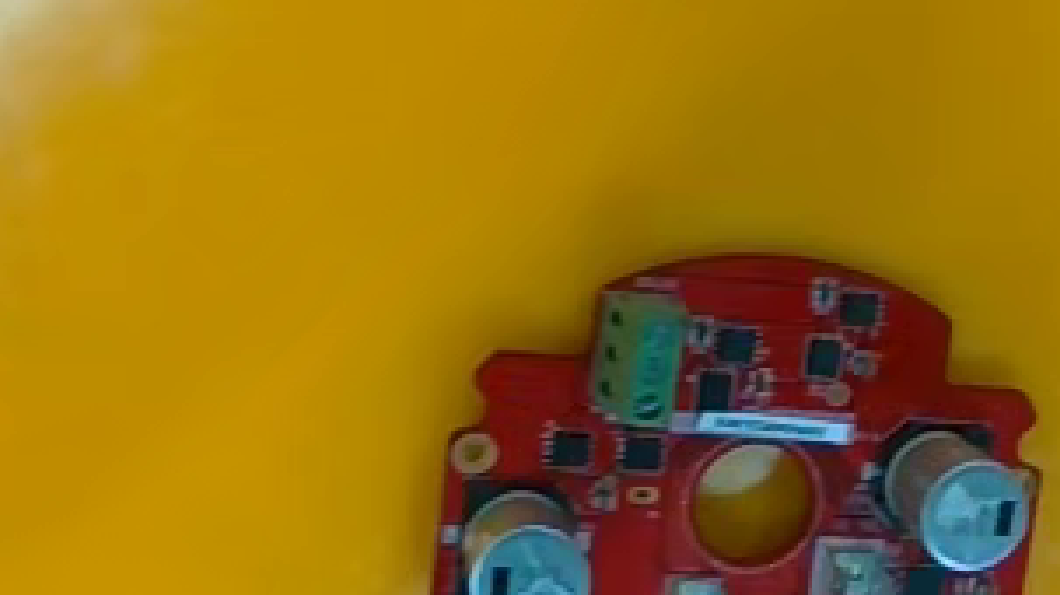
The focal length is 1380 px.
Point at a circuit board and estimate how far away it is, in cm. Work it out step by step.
Location: (729, 551)
Edge pixels: (441, 524), (1023, 575)
Size in the image = sqrt((1023 - 441)**2 + (575 - 524)**2) = 584 px
Physical size ~ 9.1 cm
Depth = focal length * physical size / size in the image = 1380 * 9.1 / 584 = 21.5 cm
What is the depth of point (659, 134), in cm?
19.4
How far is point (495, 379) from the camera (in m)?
0.194
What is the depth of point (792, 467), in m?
0.206
